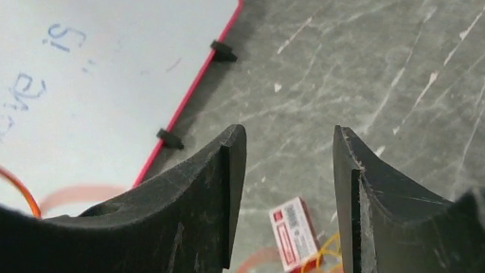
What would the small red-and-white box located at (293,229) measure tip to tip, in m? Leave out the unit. 0.071
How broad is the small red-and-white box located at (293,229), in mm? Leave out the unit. 41
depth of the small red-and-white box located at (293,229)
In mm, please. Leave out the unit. 421
